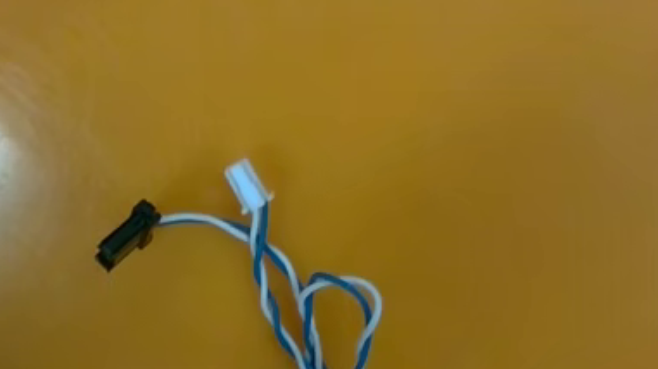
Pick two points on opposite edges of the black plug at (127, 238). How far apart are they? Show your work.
Actual size ≈ 1.4 cm
Opposite edges: (101, 267), (156, 209)
Apparent size = √((156 − 101)² + (267 − 209)²) = 80 px
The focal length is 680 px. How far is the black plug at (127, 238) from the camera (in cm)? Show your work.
Depth = focal length × actual size / apparent size = 680 × 1.4 / 80 = 11.9 cm
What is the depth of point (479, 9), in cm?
11.2
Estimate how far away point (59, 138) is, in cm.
11.8
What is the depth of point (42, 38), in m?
0.11
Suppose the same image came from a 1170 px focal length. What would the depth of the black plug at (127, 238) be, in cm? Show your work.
Depth = focal length × actual size / apparent size = 1170 × 1.4 / 80 = 20.5 cm
